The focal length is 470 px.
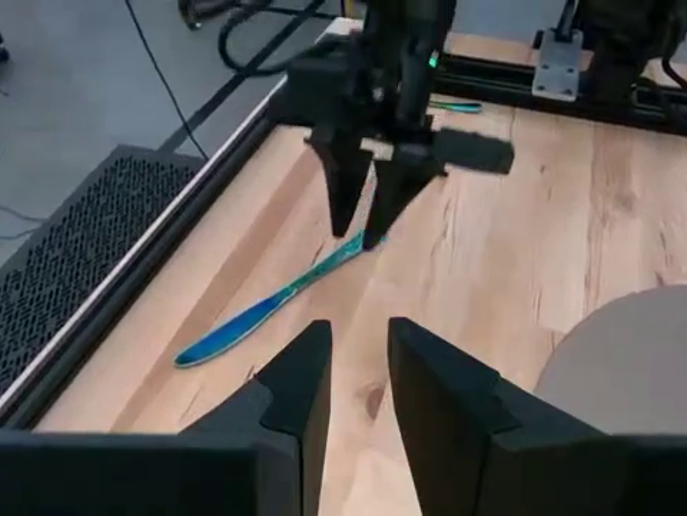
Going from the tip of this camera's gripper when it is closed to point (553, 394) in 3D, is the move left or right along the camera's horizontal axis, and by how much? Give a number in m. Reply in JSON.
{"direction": "right", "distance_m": 0.149}

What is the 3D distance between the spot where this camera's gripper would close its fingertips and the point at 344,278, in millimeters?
306

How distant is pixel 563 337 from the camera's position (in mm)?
377

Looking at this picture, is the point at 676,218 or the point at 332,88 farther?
the point at 676,218

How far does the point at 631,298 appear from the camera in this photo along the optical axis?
40.2 centimetres

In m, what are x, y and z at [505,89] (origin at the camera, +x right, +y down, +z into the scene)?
(0.202, -0.211, 0.592)

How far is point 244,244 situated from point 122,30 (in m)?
2.857

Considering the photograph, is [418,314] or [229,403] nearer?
[229,403]

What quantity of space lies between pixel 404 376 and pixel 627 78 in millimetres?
583

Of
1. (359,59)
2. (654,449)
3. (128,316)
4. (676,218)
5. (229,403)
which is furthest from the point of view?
(676,218)

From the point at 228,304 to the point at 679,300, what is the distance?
38.2cm

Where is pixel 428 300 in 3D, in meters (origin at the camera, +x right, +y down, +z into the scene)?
(0.072, 0.036, 0.401)

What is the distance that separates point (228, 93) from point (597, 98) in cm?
192.4

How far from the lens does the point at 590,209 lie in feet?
1.550

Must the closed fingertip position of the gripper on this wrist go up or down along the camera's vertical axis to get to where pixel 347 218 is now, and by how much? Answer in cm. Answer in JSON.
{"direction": "up", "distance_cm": 5.1}

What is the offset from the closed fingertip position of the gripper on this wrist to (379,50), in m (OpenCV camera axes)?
(0.019, -0.152, 0.187)

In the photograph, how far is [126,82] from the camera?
7.447ft

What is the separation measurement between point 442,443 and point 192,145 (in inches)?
79.77

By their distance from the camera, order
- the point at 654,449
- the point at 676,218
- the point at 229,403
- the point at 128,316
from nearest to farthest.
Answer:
1. the point at 654,449
2. the point at 229,403
3. the point at 128,316
4. the point at 676,218

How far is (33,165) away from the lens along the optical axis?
6.033 ft

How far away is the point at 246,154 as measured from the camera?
0.526 meters

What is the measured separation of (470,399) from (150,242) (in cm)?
40.5

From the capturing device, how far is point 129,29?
267.6 centimetres

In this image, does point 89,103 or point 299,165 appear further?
point 89,103

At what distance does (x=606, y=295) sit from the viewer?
15.89 inches

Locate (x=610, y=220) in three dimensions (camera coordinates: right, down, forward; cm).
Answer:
(25.9, -3.7, 46.3)

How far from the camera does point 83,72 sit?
2.349 metres
